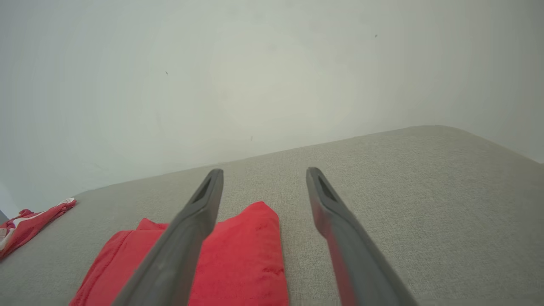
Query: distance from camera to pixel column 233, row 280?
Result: 183 mm
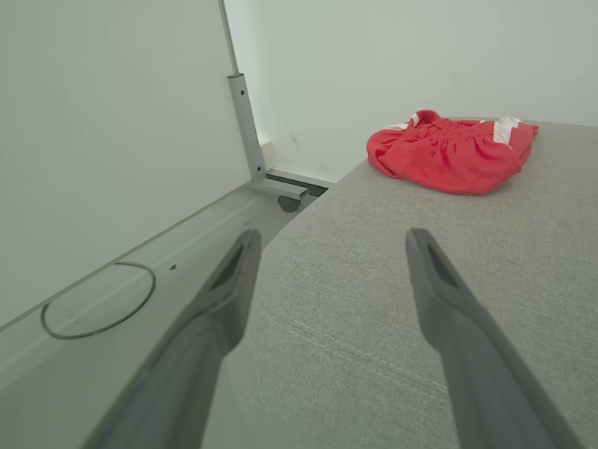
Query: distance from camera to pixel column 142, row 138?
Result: 839 mm
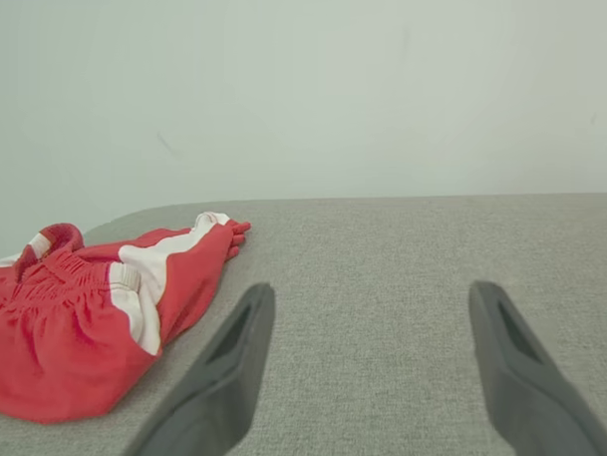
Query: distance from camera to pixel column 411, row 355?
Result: 257 mm
